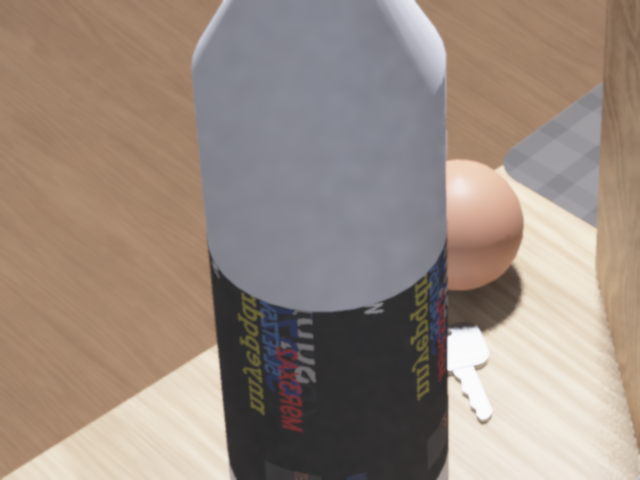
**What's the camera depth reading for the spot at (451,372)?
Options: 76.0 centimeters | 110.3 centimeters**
110.3 centimeters

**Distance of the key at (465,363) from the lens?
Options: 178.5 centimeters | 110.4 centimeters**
110.4 centimeters

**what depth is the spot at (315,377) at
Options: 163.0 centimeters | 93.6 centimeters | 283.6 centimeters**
93.6 centimeters

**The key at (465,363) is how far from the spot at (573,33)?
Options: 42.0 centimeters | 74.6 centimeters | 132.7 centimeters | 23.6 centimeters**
132.7 centimeters

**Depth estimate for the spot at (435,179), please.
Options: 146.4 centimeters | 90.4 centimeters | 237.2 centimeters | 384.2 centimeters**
90.4 centimeters

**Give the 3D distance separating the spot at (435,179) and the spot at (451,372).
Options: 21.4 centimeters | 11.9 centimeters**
21.4 centimeters

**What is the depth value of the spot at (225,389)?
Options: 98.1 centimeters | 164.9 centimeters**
98.1 centimeters

